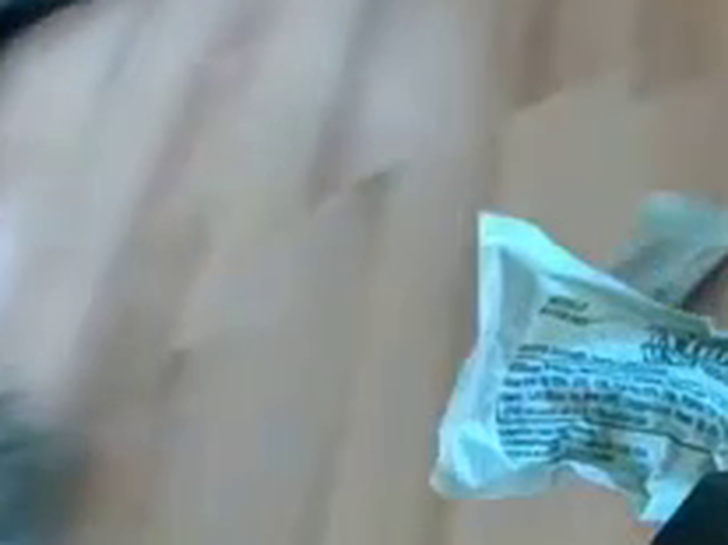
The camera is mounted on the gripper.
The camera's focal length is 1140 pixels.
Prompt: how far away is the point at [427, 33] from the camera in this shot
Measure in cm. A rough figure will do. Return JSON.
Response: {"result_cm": 41}

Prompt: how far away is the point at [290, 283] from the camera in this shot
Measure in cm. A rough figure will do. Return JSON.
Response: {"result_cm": 37}

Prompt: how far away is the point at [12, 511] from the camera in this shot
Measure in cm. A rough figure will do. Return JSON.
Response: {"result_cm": 37}

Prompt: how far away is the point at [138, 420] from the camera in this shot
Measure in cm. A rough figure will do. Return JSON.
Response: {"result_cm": 39}

